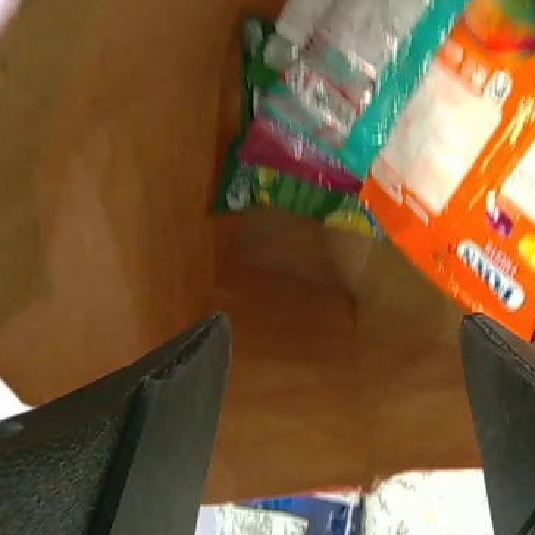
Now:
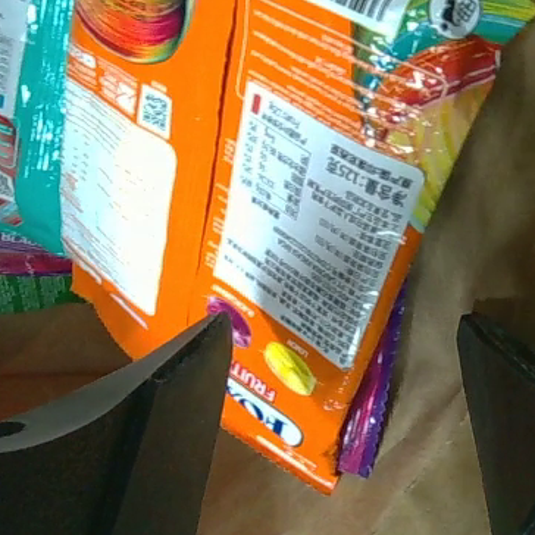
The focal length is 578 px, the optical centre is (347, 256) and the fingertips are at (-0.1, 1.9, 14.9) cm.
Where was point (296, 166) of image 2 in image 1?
out of view
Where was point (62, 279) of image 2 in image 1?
[324, 198]
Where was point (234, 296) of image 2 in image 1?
[510, 205]
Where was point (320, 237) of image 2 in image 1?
out of view
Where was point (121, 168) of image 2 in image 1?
[455, 119]
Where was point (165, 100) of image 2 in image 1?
[507, 84]
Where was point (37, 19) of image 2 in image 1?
[423, 24]
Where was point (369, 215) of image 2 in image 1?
out of view
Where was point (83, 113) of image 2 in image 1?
[438, 83]
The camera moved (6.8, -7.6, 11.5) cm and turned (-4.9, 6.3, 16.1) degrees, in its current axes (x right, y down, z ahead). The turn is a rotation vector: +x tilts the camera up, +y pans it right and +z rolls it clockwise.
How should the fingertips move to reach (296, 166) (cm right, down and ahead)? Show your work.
Match in image 1: out of view, so can't triangulate
Depth by eye ≈ 13.5 cm
Right of the camera = (x − centre x) × depth ÷ focal length = (296 − 347) × 13.5 ÷ 578 = -1.2 cm
Down from the camera = (y − centre y) × depth ÷ focal length = (166 − 256) × 13.5 ÷ 578 = -2.1 cm
From the fingertips = (right, down, depth) − fingertips = (-1.2, -2.1, 13.5) − (-0.1, 1.9, 14.9) = (-1.1, -4.0, -1.4) cm
Would the fingertips close on that exact spot? no
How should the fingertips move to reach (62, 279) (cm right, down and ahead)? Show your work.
Match in image 1: (324, 198)
Lens distortion: small
Without the rotation = (324, 198) rotated by (4.9, -6.3, -16.1) degrees = (237, 165)
Disparity in x = 237 − 62 = 175 px
Pixels from centre = 237 − 347 = -110 px
Depth = (focal length × move right − pixels from centre × move ahead) ÷ disparity = (578 × 6.8 − (-110) × 11.5) ÷ 175 = (3930.4 − (-1265)) ÷ 175 = 5195.4 ÷ 175 = 29.7 cm
Right of the camera ≈ -14.8 cm
Down from the camera ≈ 1.2 cm
From the fingertips = (right, down, depth) − fingertips = (-14.8, 1.2, 29.7) − (-0.1, 1.9, 14.9) = (-14.7, -0.7, 14.8) cm
Would the fingertips close on that exact spot? no
